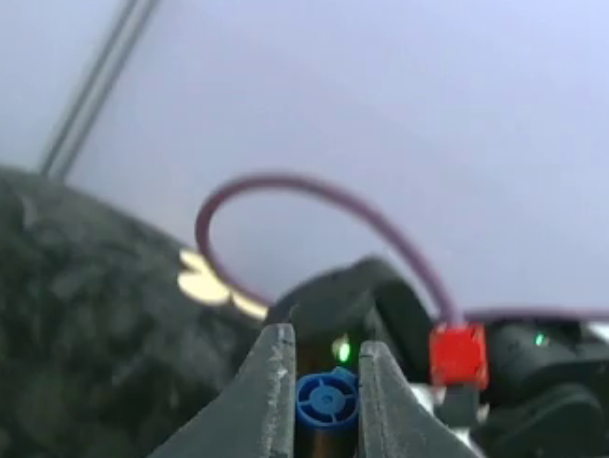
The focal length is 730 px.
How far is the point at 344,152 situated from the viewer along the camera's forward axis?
83.6cm

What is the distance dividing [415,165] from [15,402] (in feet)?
1.555

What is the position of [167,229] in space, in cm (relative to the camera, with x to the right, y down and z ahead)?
(-16.7, 0.1, 90.0)

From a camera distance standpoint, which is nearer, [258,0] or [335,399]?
[335,399]

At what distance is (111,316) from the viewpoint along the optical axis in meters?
0.575

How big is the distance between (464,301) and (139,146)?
17.07 inches

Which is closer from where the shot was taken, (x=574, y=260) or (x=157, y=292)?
(x=157, y=292)

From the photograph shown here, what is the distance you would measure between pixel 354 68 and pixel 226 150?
0.584 feet

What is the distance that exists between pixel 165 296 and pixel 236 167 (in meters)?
0.298

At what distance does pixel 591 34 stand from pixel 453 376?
0.616m

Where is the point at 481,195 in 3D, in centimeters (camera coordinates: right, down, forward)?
(19.3, -3.7, 79.4)

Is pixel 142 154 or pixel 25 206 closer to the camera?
pixel 25 206

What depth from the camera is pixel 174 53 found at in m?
0.892

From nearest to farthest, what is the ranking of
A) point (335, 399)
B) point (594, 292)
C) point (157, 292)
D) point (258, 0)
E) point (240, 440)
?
point (240, 440), point (335, 399), point (157, 292), point (594, 292), point (258, 0)

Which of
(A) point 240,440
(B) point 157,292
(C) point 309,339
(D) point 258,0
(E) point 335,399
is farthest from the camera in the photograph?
(D) point 258,0

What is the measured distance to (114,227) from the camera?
0.676 metres

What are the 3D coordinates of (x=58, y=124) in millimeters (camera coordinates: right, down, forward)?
(-300, -128, 910)

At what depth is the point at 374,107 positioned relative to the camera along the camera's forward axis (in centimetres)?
82.6

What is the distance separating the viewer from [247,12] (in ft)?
2.838

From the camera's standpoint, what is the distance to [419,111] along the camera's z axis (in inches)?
31.95

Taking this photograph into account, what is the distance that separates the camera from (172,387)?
54.1cm

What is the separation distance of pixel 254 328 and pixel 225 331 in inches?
1.32

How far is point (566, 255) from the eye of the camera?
77.0cm
